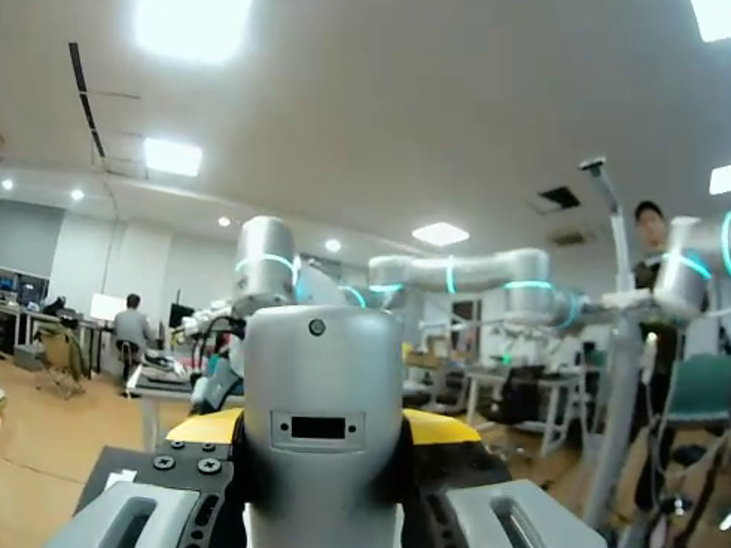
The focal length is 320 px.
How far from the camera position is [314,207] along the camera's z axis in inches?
154.69

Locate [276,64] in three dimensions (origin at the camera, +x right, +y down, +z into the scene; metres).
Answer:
(-0.527, -1.341, 1.629)

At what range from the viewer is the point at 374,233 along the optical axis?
4.728 meters

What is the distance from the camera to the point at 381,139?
8.144ft

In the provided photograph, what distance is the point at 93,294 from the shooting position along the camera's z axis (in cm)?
329.8

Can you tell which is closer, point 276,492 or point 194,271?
point 276,492

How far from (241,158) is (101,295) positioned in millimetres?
2861

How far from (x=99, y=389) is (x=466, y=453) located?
13.958 feet

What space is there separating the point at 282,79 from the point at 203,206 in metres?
2.511

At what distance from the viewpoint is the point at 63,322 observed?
2.748 metres

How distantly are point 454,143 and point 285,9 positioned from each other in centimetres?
170.7

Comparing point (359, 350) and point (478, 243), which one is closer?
point (359, 350)

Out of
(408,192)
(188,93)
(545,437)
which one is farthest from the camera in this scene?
(408,192)

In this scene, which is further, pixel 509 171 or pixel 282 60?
pixel 509 171

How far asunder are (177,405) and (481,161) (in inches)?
157.43

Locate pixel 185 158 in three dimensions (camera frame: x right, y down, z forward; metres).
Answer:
(-1.776, -1.181, 2.641)

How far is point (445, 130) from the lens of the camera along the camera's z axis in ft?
7.430

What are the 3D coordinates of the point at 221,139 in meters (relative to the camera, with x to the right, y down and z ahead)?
(-1.267, -1.228, 2.437)

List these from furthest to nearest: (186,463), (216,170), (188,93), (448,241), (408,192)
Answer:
(448,241), (408,192), (216,170), (188,93), (186,463)

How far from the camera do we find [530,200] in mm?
3185

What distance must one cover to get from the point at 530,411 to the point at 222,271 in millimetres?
4455

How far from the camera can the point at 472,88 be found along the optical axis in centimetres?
175.8

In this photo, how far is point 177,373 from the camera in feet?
4.210
